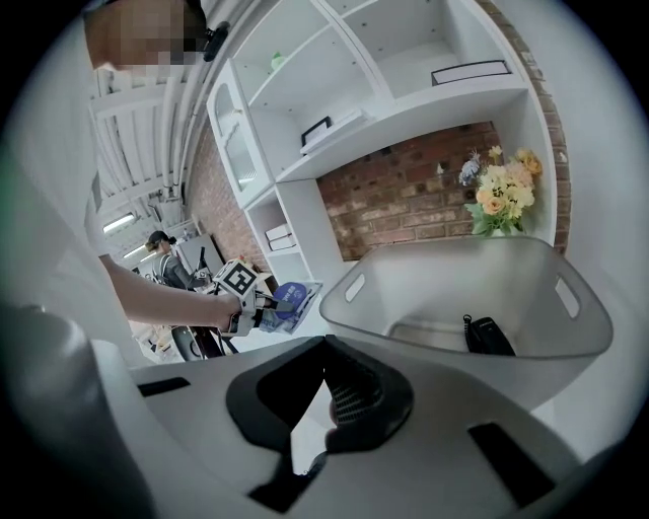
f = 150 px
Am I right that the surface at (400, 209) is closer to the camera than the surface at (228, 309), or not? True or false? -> false
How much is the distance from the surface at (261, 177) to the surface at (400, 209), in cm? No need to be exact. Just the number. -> 55
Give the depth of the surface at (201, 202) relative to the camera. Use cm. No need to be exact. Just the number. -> 194
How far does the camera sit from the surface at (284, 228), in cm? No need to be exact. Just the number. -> 62
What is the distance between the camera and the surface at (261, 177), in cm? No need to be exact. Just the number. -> 48
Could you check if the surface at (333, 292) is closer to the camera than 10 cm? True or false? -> false
